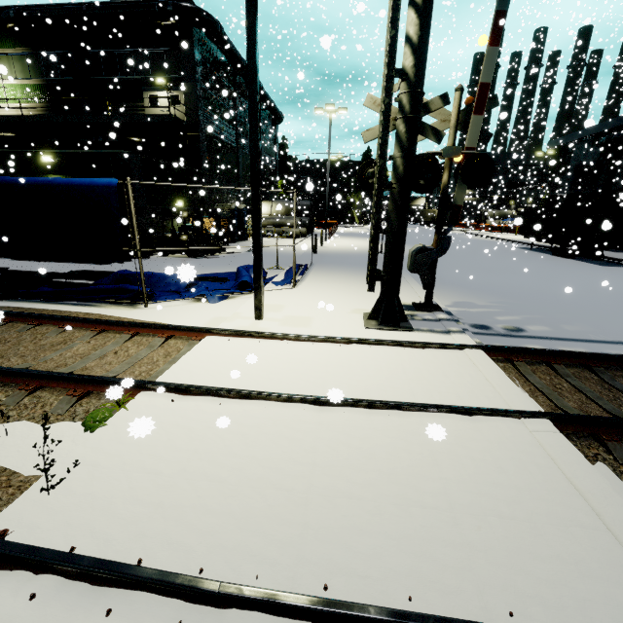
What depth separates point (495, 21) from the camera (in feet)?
21.3

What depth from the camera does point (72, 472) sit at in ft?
9.75

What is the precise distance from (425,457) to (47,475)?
3552mm

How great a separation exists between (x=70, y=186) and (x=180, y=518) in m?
8.20

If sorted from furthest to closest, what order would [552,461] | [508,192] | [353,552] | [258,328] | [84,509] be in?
[508,192]
[258,328]
[552,461]
[84,509]
[353,552]

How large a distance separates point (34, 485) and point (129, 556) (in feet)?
4.33

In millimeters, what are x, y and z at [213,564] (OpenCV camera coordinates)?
(-704, 1817, 2240)

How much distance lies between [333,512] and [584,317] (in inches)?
397

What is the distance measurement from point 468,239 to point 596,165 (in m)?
12.4

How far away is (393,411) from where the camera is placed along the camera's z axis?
4.02 metres

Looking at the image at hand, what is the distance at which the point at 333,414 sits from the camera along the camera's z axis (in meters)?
3.94

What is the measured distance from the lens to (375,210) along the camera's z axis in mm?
6207

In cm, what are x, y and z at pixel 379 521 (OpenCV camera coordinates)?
(56, 174, 258)

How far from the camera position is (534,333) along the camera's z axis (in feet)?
25.1

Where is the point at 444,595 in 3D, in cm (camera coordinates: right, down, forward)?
(90, 192, 211)

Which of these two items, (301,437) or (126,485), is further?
(301,437)

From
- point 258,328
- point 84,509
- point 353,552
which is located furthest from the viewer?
point 258,328

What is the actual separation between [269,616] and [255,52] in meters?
7.63

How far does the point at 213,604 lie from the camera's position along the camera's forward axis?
2.00 metres

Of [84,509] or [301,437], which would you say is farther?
[301,437]

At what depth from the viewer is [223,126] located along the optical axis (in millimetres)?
25469

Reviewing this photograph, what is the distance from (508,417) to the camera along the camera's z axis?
3949 mm

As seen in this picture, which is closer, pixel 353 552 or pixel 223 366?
pixel 353 552
